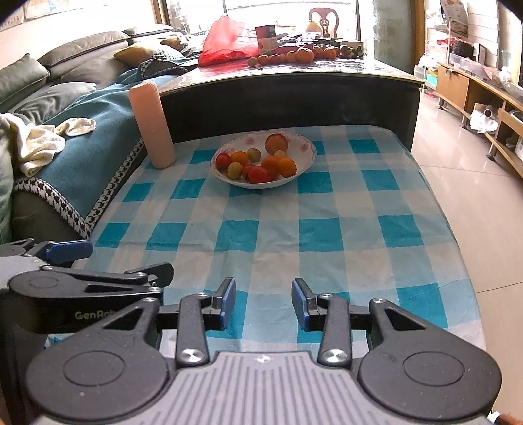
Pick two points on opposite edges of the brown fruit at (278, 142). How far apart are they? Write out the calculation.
Actual span ≈ 4.1 cm
Edges: (265, 146), (287, 140)
Apparent span = √((287 − 265)² + (146 − 140)²) = 23 px
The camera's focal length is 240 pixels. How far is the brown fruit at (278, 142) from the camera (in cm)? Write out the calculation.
Depth = focal length × actual span ÷ apparent span = 240 × 4.1 ÷ 23 = 42.8 cm
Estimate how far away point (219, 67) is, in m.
0.644
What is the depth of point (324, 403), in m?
0.041
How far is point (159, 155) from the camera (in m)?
0.457
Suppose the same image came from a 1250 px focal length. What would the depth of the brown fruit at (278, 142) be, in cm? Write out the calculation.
Depth = focal length × actual span ÷ apparent span = 1250 × 4.1 ÷ 23 = 222.8 cm
